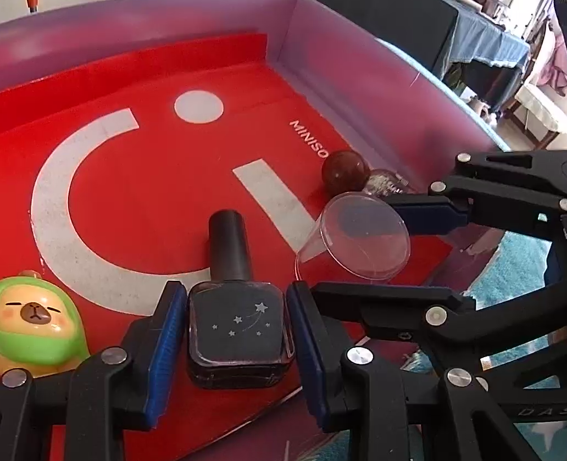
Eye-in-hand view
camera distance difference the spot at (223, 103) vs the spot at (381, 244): 8.4 centimetres.
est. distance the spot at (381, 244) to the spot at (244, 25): 19.1 centimetres.
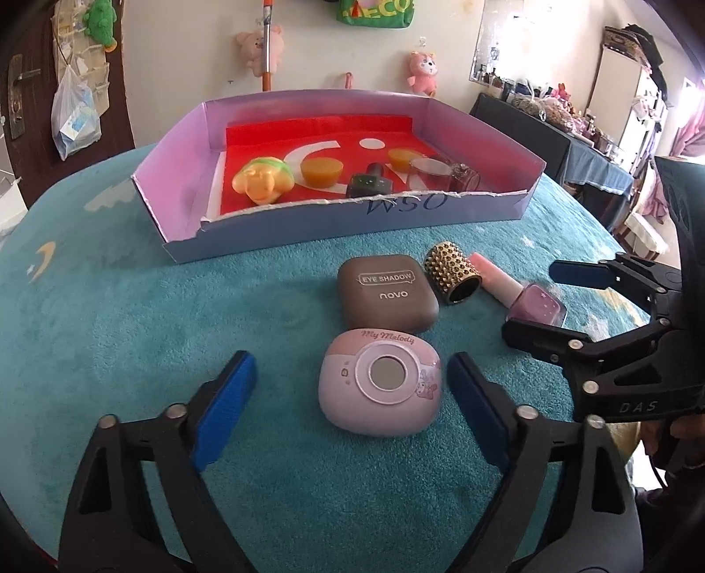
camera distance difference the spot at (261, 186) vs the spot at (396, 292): 4.3 centimetres.
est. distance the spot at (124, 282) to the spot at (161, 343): 6.7 centimetres.
